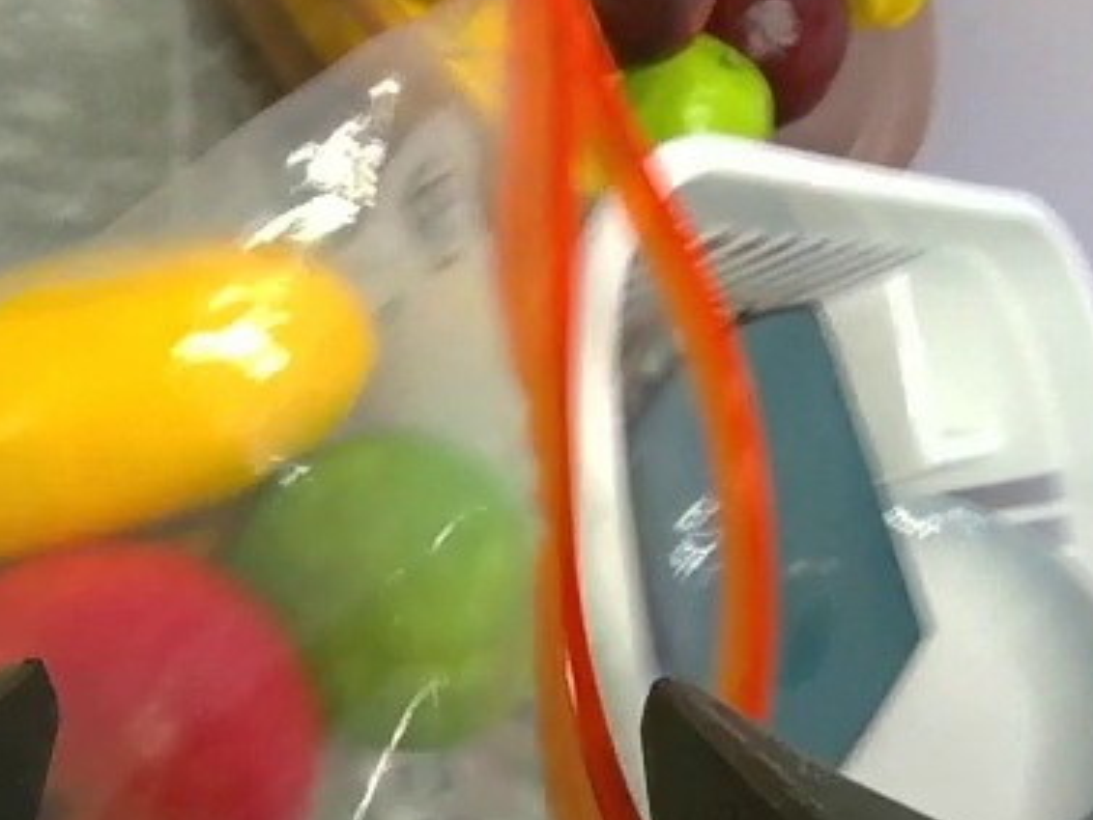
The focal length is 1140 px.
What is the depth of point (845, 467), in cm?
49.9
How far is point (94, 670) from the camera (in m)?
0.192
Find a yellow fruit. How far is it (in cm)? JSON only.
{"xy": [50, 404], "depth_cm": 19.0}
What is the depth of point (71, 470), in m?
0.193
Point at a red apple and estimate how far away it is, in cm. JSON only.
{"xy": [784, 18], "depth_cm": 51.3}
